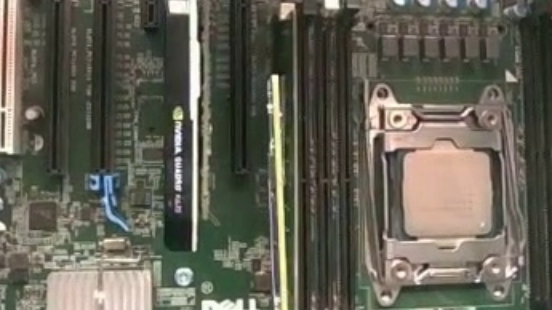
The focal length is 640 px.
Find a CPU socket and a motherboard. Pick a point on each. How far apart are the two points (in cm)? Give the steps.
CPU socket: at (440, 208), depth ≈ 29.3 cm
Motherboard: at (120, 248), depth ≈ 27.8 cm
Gap in the image plane ≈ 14.6 cm
Depth gap = 29.3 − 27.8 = 1.5 cm
Distance = √(gap in the image plane² + depth gap²) = √(14.6² + 1.5²) = 14.7 cm
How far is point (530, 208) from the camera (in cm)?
30.4
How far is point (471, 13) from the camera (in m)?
0.31
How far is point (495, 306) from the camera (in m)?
0.30
